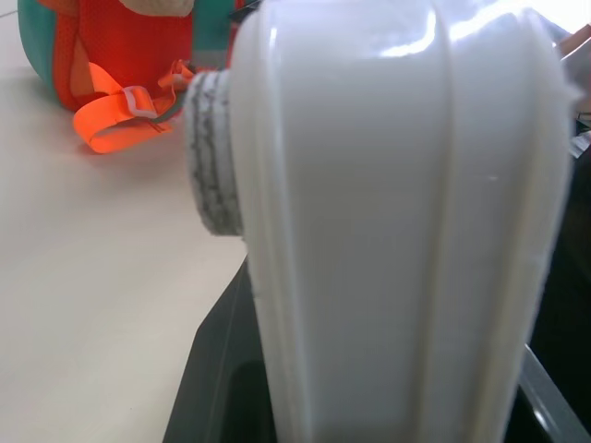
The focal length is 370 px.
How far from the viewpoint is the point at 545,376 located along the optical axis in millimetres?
67

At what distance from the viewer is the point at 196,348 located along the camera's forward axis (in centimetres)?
6.2

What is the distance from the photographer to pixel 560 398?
6.4 centimetres

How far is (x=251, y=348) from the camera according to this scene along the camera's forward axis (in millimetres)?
61

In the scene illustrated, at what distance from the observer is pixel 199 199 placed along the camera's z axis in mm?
62
